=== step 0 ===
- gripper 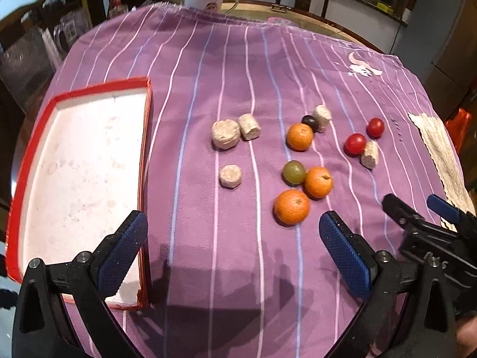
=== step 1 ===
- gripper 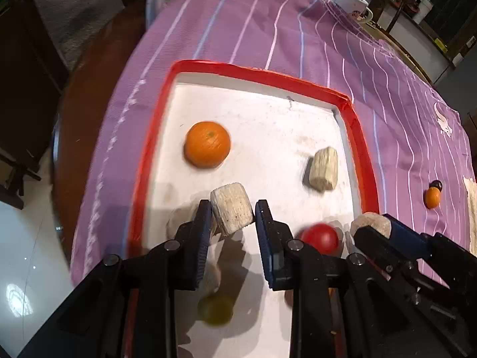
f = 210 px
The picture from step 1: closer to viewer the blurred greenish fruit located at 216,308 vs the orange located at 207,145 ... The blurred greenish fruit
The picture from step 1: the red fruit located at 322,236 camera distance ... 13.8 cm
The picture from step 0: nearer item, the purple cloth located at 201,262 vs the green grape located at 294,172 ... The purple cloth
